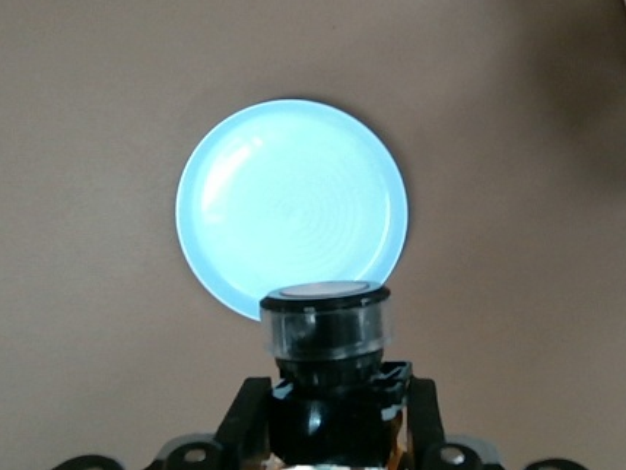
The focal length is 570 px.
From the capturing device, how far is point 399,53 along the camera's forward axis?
1.455ft

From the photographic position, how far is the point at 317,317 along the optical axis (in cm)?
13.8

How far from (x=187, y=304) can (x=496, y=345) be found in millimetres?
274

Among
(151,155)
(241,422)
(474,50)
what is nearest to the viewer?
(241,422)

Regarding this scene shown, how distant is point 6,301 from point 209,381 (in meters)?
0.182

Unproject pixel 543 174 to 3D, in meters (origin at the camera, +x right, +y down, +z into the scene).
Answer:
(0.196, -0.051, 0.461)

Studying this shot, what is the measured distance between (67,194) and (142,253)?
7.5 cm

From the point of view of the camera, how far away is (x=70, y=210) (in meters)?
0.483

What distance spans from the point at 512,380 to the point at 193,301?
29.4 centimetres

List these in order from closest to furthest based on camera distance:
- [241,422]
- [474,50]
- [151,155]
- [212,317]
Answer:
[241,422]
[474,50]
[151,155]
[212,317]

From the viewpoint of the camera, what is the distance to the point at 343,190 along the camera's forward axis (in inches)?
18.22

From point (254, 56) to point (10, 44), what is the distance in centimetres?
18.6

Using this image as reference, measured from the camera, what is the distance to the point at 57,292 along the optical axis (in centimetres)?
50.1

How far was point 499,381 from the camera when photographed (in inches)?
19.93

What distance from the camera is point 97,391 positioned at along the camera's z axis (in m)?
0.521

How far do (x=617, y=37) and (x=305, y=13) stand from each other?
255mm

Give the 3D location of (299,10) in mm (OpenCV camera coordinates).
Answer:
(-10, -175, 439)

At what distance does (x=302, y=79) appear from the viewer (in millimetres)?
452

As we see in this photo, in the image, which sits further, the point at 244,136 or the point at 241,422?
the point at 244,136

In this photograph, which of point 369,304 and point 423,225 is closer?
point 369,304

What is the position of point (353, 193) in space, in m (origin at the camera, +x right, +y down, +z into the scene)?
(0.034, -0.034, 0.463)

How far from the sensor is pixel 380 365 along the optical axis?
14.9 cm

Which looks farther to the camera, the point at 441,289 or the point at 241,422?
the point at 441,289
